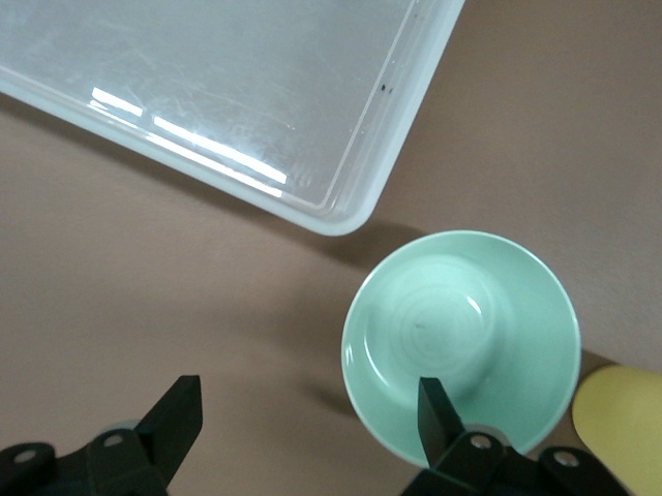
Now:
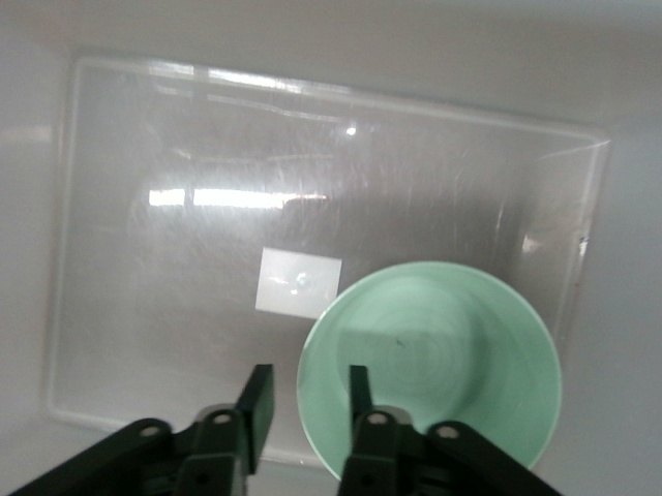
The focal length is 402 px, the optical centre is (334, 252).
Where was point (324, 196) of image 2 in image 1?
out of view
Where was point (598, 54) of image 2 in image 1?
out of view
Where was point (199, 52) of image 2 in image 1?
out of view
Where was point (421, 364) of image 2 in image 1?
[258, 54]
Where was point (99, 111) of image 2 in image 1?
out of view
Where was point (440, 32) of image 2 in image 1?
out of view
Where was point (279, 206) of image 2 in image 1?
out of view
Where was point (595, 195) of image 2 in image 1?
out of view
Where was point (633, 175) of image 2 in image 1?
out of view
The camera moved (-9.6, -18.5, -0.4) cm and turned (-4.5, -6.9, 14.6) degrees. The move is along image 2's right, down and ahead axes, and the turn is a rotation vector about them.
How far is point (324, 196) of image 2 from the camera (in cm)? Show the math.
In image 1: out of view, so can't triangulate
Depth ~ 22.2 cm
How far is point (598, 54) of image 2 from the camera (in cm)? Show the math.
In image 1: out of view, so can't triangulate
Depth ~ 14.4 cm
